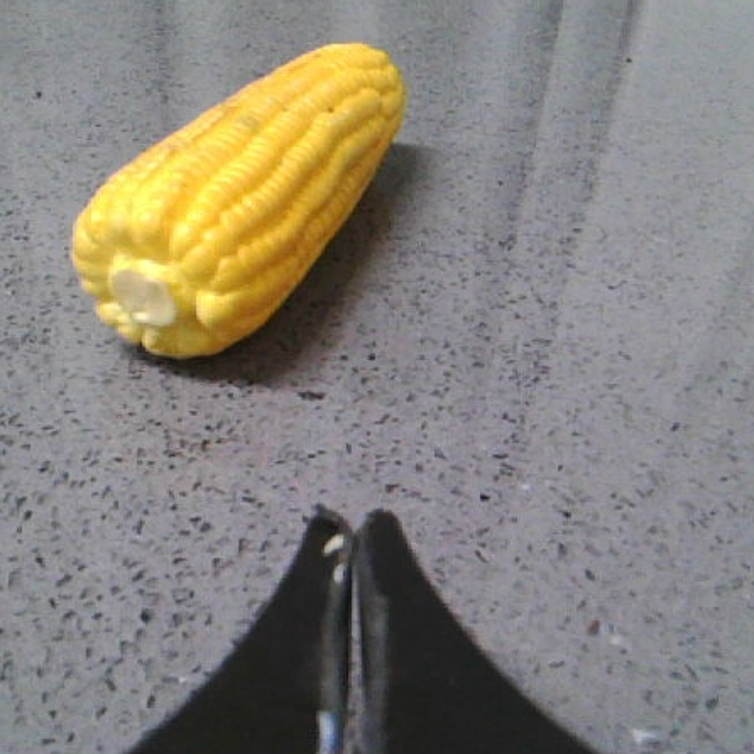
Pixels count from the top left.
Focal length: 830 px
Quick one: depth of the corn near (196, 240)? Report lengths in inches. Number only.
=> 7.2
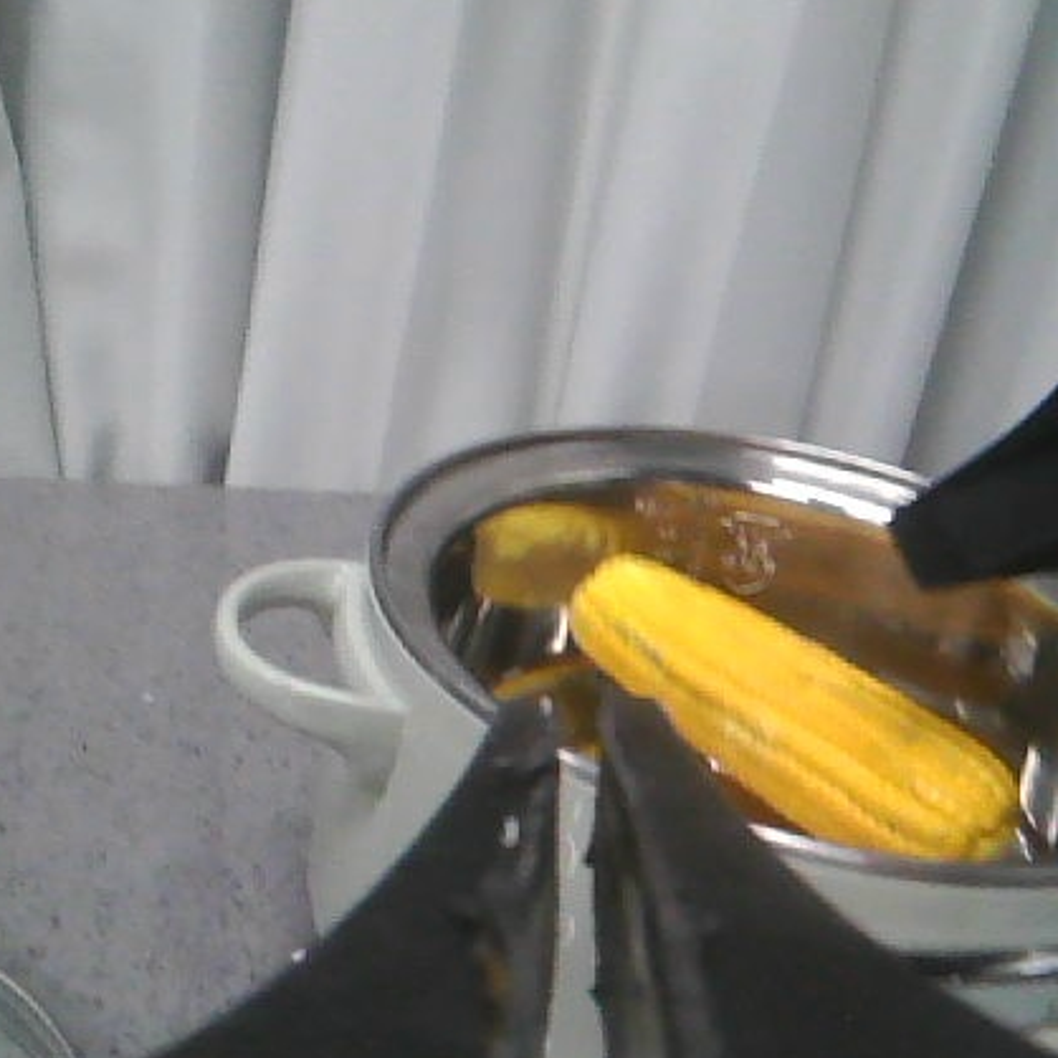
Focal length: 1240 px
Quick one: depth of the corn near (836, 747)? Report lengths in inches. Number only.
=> 14.3
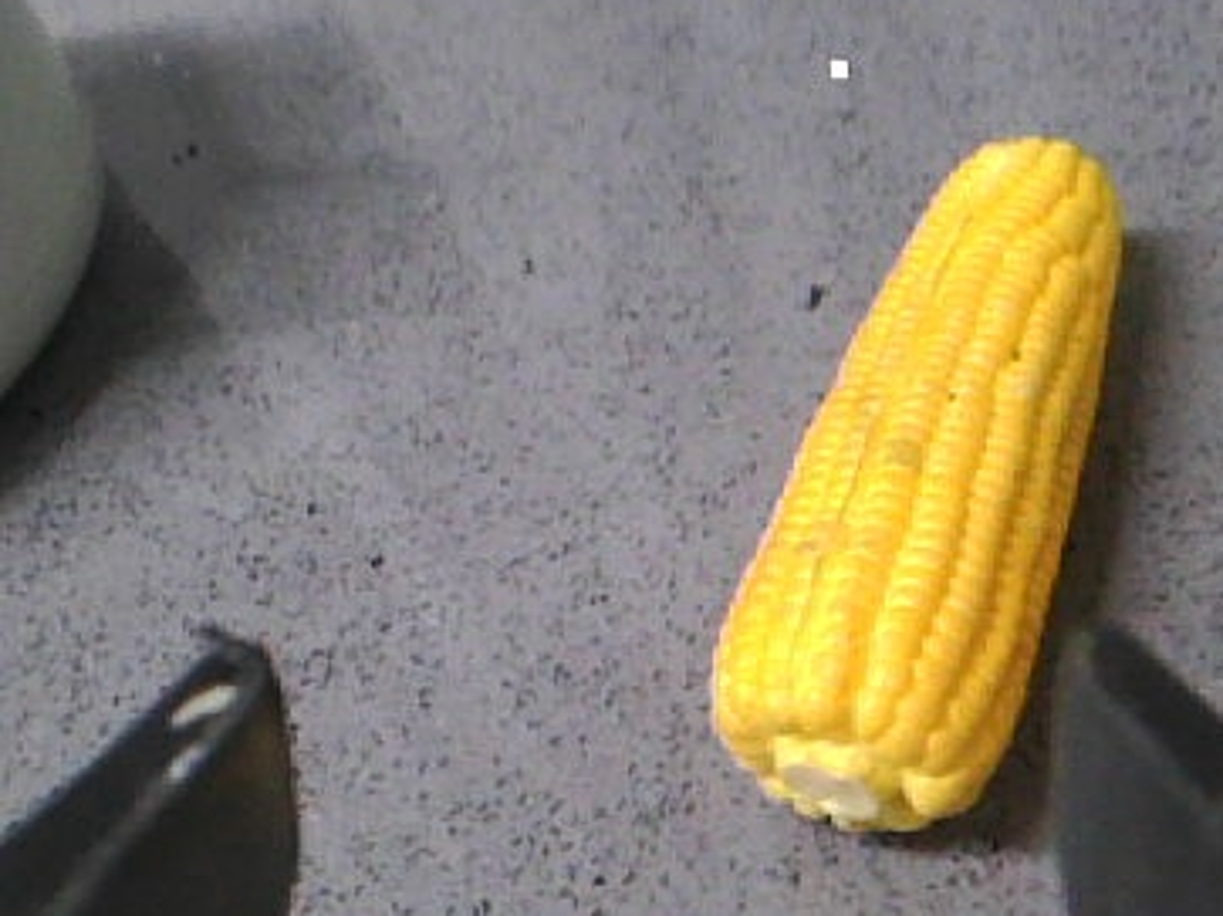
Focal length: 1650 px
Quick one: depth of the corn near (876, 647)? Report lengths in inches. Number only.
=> 10.4
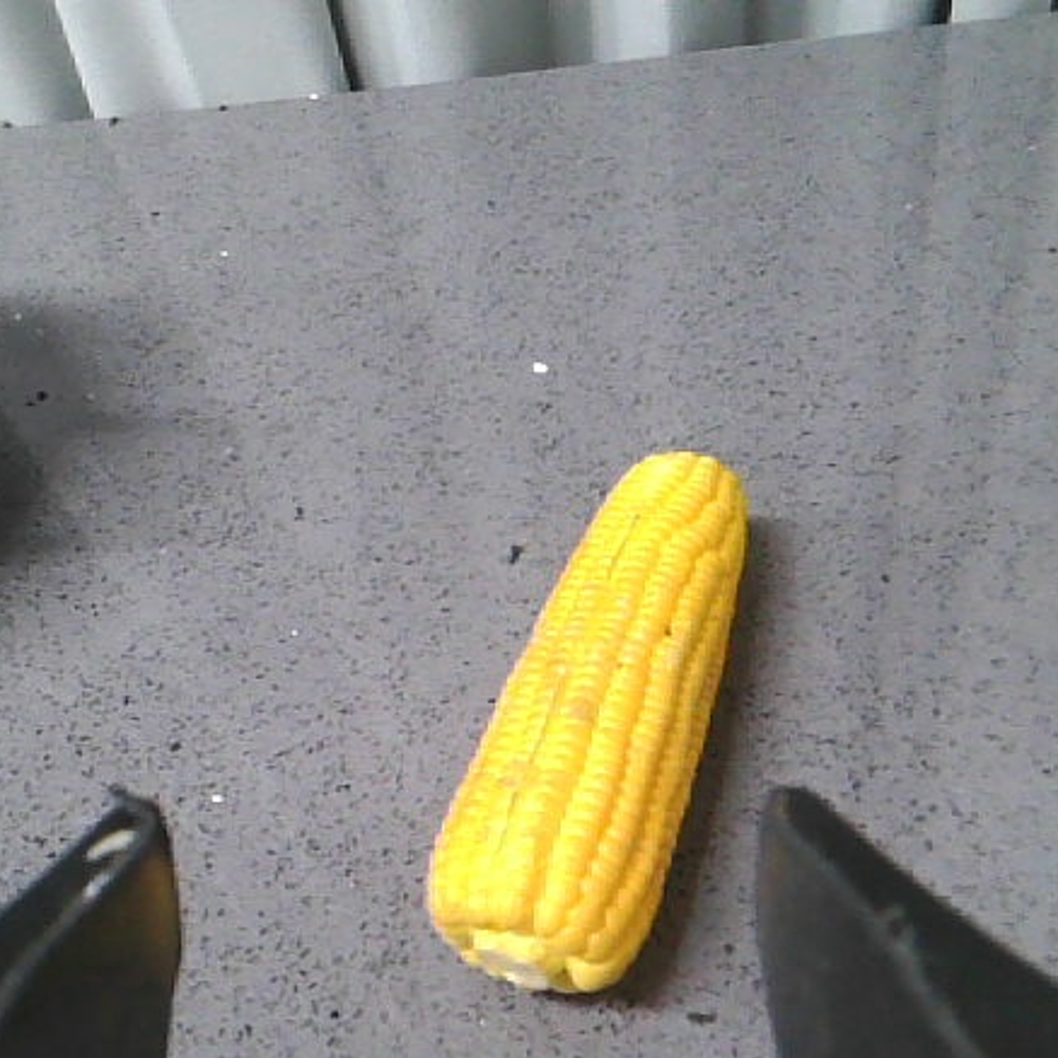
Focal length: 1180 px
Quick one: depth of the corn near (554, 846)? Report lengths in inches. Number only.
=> 9.9
